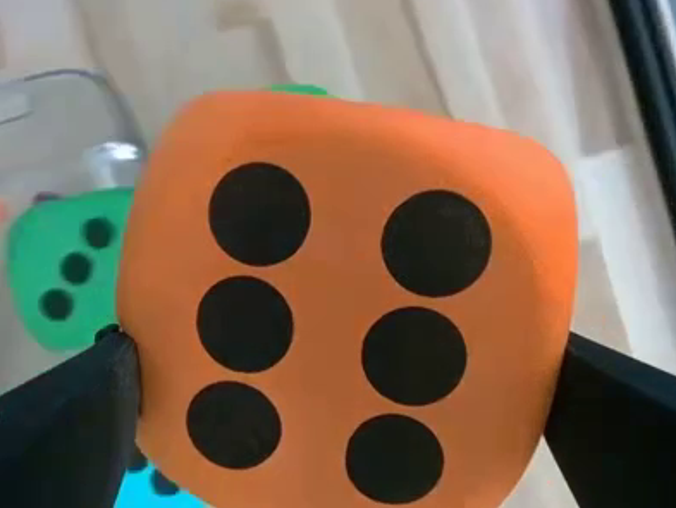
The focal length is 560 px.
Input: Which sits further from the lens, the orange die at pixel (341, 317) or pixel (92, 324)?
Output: Pixel (92, 324)
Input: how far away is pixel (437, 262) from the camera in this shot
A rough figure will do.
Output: 9cm
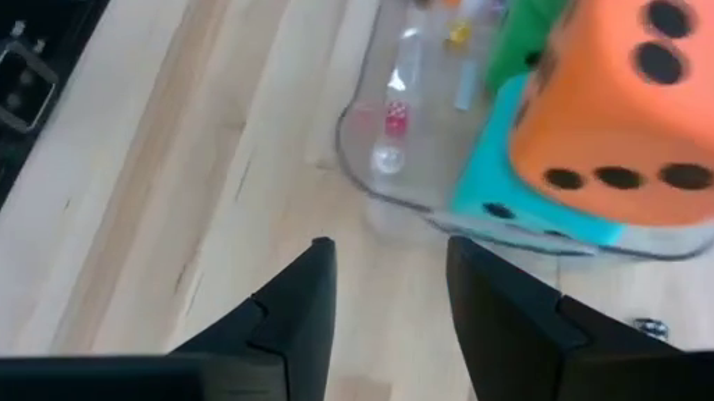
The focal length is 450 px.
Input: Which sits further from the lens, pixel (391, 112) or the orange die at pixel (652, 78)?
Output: Pixel (391, 112)
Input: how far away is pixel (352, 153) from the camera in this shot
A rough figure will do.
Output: 31cm
